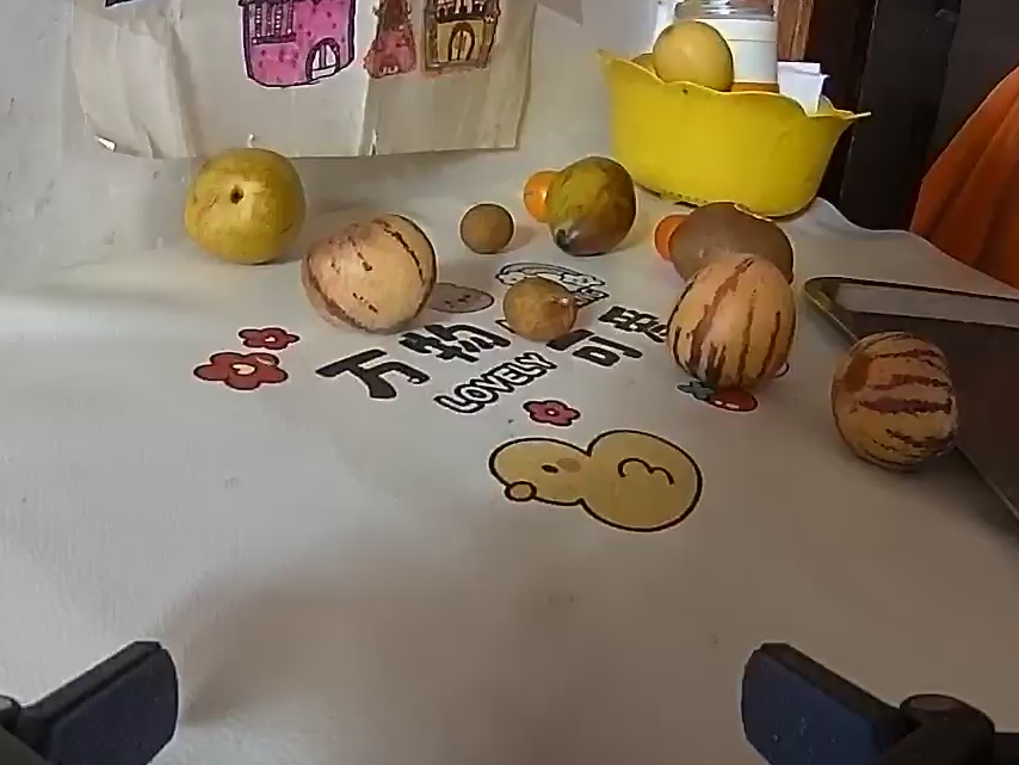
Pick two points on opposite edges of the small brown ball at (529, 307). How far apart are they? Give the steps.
True span ~ 3.0 cm
Edges: (503, 302), (576, 317)
Span in the image = sqrt((576 - 503)**2 + (317 - 302)**2) = 75 px
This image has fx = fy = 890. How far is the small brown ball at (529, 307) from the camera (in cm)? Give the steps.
Distance from the camera = focal length * true span / span in the image = 890 * 3.0 / 75 = 35.6 cm
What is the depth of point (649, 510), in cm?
25.0
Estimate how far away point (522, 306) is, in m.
0.346
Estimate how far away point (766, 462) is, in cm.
28.7
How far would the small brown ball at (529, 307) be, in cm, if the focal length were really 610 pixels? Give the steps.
Distance from the camera = focal length * true span / span in the image = 610 * 3.0 / 75 = 24.4 cm
